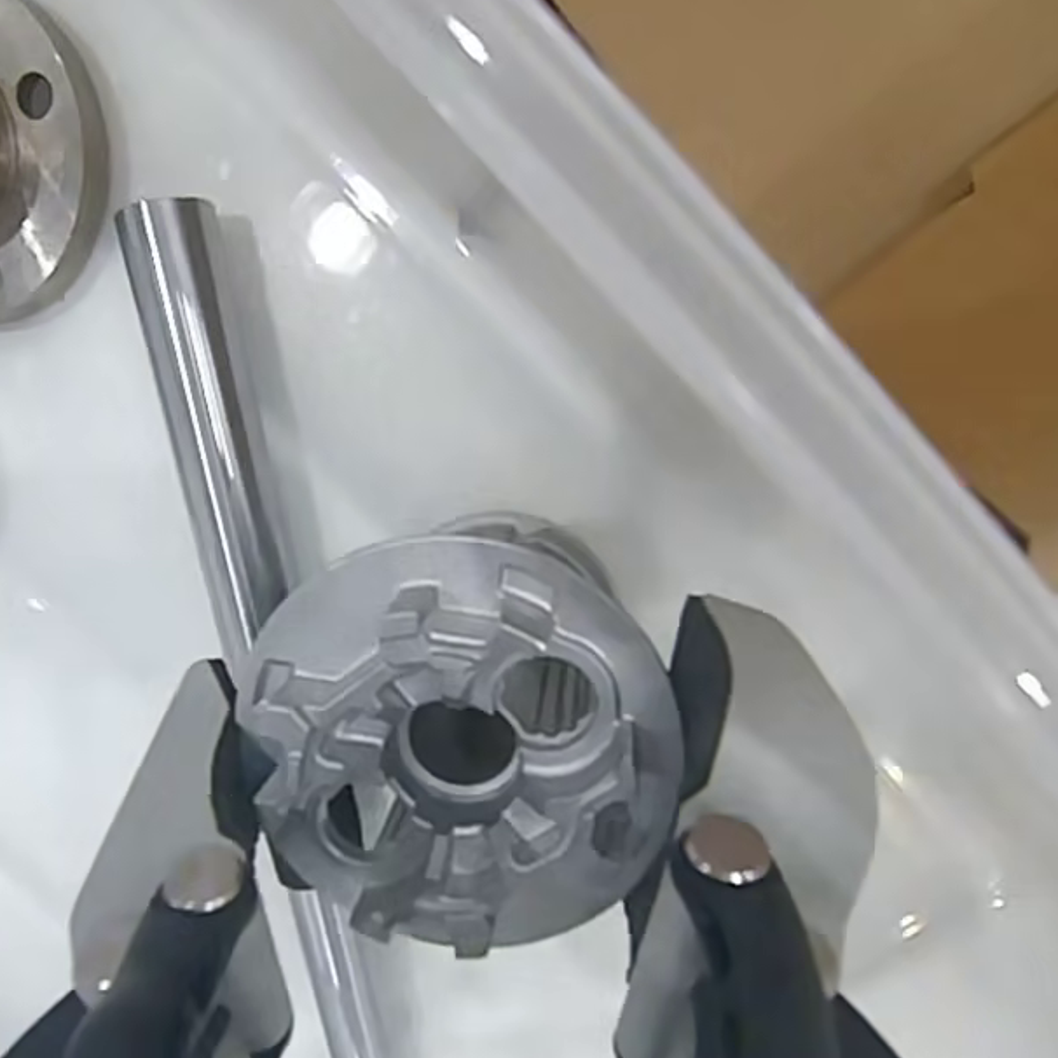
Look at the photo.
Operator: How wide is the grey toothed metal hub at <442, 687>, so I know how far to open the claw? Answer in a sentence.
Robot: The grey toothed metal hub at <442, 687> has a width of 5.4cm.
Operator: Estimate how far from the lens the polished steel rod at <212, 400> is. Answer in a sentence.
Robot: The range from the camera to the polished steel rod at <212, 400> is 14.4cm.
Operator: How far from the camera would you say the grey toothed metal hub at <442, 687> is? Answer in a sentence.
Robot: The grey toothed metal hub at <442, 687> is at a depth of 10.8cm.
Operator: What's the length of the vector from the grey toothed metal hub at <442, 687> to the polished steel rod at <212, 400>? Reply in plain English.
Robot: Straight-line distance, the grey toothed metal hub at <442, 687> to the polished steel rod at <212, 400>: 7.2cm.
